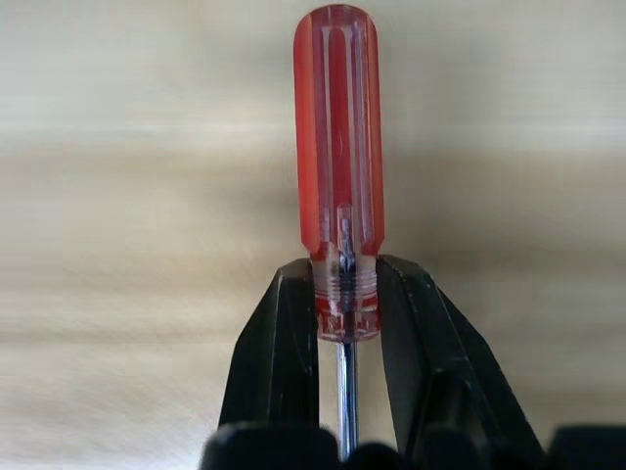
Q: distance camera pixel (282, 311)
Give it in centimetres. Answer in JSON.
A: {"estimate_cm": 7.4}
Q: Give me the range from the camera to pixel (126, 446). Give it in centimetres. Answer in JSON.
A: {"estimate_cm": 12.2}
Q: Tell me how far into the scene pixel (280, 358) sits, measured from the camera. Give it in centimetres. Answer in JSON.
A: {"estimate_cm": 6.6}
Q: Depth of pixel (315, 321) from the viewer in centimetres? Answer in JSON.
A: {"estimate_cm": 7.5}
